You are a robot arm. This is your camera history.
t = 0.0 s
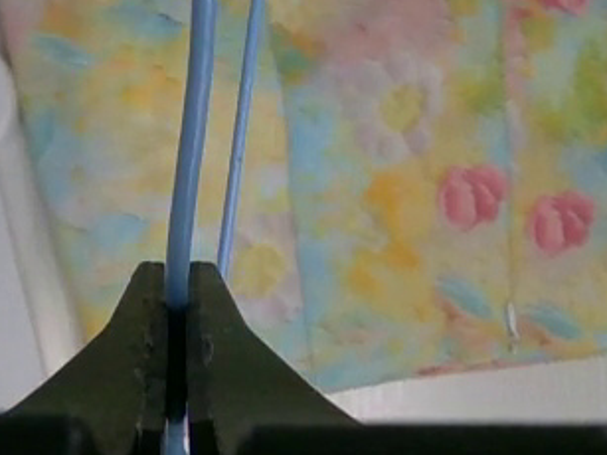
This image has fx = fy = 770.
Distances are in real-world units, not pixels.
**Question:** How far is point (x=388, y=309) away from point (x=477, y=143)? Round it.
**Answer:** My estimate is 0.08 m.

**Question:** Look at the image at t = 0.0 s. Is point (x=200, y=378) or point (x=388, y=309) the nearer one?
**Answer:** Point (x=200, y=378), it seems.

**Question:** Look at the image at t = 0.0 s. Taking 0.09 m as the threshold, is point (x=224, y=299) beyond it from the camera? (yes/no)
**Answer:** yes

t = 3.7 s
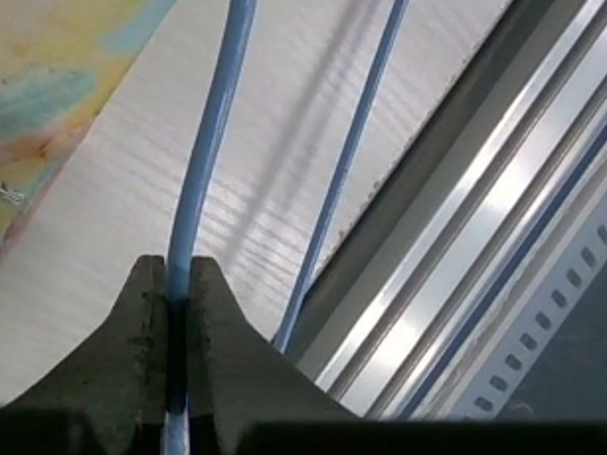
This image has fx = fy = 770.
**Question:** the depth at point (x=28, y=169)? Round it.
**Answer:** Depth: 0.15 m.

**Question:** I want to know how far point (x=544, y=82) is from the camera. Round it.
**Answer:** It's 0.28 m away.

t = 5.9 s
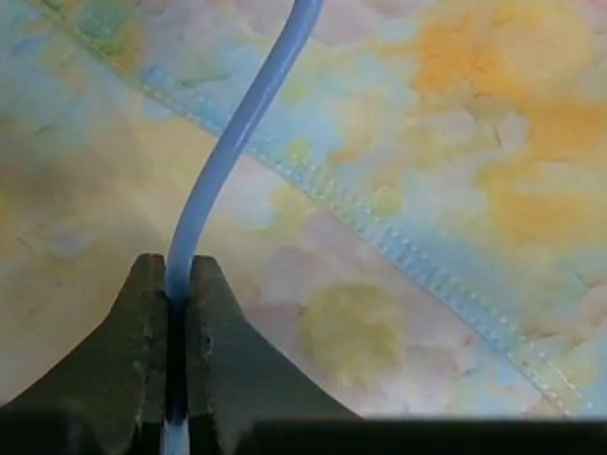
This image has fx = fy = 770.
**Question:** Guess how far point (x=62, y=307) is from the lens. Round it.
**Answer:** It's roughly 0.16 m from the lens.

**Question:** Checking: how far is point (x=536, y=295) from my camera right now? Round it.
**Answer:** I'd estimate 0.17 m.

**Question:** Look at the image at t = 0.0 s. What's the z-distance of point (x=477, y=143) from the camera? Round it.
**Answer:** Depth: 0.36 m.

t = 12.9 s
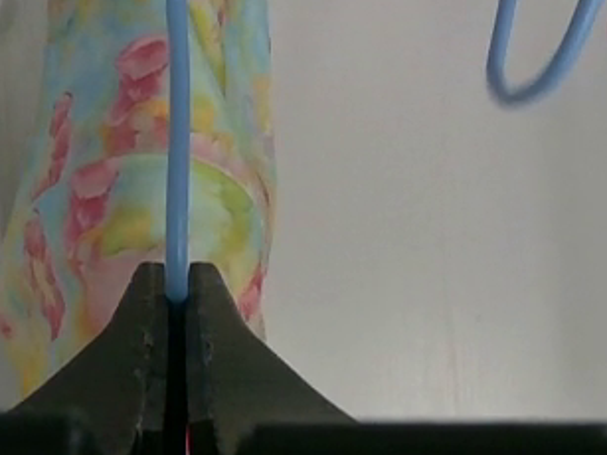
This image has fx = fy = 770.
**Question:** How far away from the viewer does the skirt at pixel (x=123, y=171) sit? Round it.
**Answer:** The skirt at pixel (x=123, y=171) sits about 0.23 m away.

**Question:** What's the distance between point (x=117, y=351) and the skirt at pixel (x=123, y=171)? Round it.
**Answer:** The distance is about 0.14 m.

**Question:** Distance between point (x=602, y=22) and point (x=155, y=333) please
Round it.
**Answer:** approx 0.51 m

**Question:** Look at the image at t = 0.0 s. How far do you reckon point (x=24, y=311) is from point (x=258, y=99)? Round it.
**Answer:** It comes to 0.13 m.

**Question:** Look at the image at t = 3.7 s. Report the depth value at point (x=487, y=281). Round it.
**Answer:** 0.31 m from the camera.

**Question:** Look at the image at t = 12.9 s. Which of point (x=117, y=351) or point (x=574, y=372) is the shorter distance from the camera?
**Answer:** Looks like point (x=117, y=351).

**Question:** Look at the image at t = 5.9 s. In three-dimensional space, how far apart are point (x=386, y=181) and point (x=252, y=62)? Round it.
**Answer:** I'd say 0.04 m.

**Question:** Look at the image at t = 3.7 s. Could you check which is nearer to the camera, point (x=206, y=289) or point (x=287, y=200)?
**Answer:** Point (x=206, y=289) is nearer.

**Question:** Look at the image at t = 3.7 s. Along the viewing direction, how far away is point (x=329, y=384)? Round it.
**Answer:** 0.27 m or so.

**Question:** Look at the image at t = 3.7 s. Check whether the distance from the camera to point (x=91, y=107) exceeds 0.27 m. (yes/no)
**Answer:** no

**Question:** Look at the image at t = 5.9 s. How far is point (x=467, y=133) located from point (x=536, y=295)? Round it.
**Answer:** Roughly 0.04 m in a straight line.

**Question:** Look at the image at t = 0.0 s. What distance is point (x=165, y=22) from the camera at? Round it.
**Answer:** 0.31 m from the camera.

